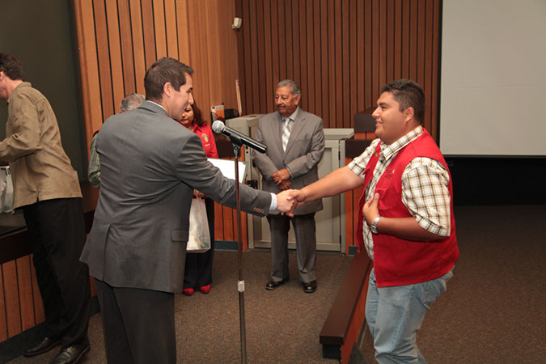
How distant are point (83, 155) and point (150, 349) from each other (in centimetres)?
282

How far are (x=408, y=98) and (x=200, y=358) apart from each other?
1.99 metres

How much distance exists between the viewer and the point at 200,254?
4113 mm

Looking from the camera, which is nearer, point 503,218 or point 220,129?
point 220,129

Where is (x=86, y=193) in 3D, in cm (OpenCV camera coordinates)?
(-150, 9, 411)

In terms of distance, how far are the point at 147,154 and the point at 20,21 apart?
272cm

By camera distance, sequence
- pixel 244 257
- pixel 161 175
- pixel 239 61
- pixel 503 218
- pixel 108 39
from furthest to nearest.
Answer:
1. pixel 239 61
2. pixel 503 218
3. pixel 244 257
4. pixel 108 39
5. pixel 161 175

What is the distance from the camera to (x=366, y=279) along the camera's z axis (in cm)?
373

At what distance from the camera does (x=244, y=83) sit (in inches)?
296

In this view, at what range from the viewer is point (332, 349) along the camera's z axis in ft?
9.55

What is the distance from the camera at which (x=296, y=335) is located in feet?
11.0

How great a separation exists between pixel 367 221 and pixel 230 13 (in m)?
4.64

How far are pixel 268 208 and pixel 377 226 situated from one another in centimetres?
58

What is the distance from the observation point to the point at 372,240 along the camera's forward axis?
7.25 ft

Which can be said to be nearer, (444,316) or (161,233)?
(161,233)

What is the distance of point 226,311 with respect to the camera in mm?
3754

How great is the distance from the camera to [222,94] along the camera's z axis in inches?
217

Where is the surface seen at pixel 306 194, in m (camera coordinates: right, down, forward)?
(0.18, 0.07, 2.76)

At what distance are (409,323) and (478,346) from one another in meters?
1.43

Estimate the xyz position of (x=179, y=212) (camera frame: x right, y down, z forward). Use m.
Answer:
(-0.38, 0.12, 2.05)

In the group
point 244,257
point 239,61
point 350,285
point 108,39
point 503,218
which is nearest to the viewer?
point 350,285

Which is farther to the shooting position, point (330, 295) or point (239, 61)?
point (239, 61)

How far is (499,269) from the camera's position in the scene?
4.54 meters
